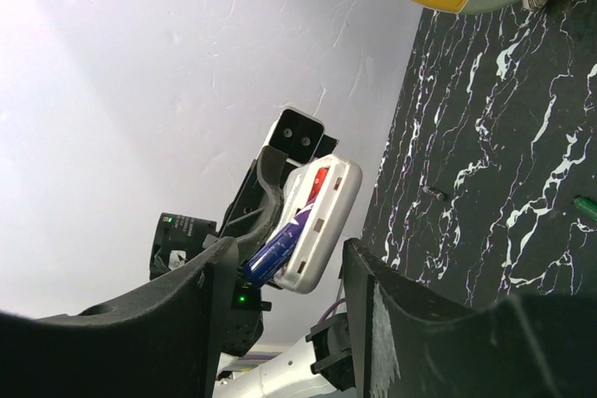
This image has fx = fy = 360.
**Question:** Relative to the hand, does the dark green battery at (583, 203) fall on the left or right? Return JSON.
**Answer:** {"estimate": "right"}

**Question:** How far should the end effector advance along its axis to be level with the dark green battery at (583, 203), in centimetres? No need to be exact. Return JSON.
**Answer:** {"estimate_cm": 11}

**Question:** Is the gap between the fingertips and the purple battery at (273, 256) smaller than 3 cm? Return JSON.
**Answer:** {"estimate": true}

